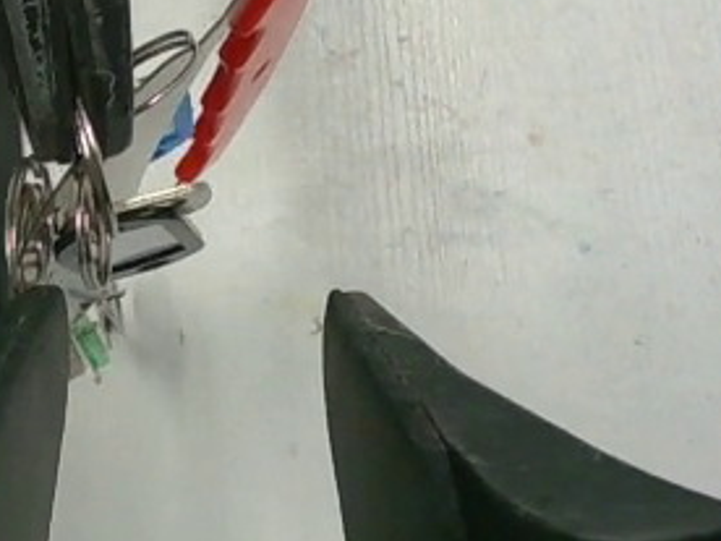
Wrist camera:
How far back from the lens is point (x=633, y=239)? 39.3 cm
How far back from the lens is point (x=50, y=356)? 13.4 cm
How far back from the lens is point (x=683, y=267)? 39.4 cm
